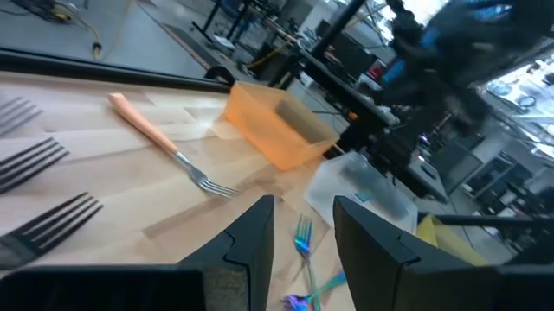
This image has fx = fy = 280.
Question: How far must I translate sideways so my jaws align with the orange-handled fork? Reply in plain English.
Answer: 15.2 centimetres to the left to line up with the orange-handled fork.

Question: How far is it, along the gripper's heading, from the fingertips to the orange-handled fork? Reply in plain English.
Answer: Around 23.1 centimetres to go.

